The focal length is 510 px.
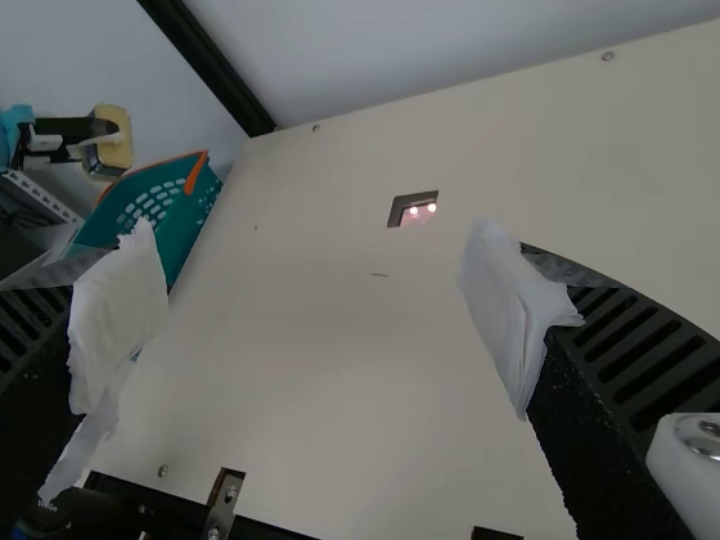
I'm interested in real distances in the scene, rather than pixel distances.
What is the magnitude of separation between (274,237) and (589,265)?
0.424 metres

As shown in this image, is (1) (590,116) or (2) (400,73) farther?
(2) (400,73)

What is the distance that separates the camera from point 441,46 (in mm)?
716

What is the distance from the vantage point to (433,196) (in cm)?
63.1

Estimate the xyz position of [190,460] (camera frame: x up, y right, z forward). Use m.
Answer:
(-0.220, -0.195, 0.578)

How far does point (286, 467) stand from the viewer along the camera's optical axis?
0.516 meters

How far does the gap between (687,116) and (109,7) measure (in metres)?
0.834

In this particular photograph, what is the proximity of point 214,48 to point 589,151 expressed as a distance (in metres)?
0.582

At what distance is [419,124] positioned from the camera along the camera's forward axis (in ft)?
2.360

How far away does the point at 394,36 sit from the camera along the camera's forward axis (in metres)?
0.720

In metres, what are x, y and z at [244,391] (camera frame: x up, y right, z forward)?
(-0.144, -0.137, 0.599)

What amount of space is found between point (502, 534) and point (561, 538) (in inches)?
1.69

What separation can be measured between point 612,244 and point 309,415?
13.71 inches

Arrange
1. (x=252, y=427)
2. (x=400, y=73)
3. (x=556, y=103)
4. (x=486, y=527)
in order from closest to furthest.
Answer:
(x=486, y=527) → (x=252, y=427) → (x=556, y=103) → (x=400, y=73)

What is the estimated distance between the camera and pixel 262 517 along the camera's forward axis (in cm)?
49.7

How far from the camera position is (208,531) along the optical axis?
20.43 inches

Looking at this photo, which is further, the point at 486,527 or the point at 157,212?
the point at 157,212

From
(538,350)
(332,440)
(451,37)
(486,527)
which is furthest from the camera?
(451,37)

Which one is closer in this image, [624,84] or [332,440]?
[332,440]

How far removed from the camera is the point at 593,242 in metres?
0.498

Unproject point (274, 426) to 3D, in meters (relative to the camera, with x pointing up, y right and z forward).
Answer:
(-0.170, -0.093, 0.551)

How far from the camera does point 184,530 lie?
1.755ft

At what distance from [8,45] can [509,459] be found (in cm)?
111.2
